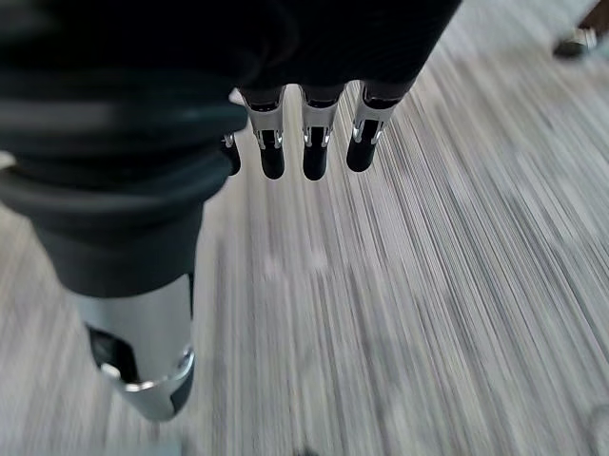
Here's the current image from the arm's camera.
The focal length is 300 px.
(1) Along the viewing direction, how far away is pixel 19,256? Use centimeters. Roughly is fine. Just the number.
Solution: 62
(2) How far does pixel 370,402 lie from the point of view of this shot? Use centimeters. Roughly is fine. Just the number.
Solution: 48
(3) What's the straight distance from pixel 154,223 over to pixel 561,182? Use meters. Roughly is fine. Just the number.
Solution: 0.82
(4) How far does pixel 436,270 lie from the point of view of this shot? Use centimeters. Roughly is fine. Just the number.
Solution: 56
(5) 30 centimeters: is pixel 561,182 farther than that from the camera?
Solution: Yes.
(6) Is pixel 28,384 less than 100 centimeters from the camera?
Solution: Yes.
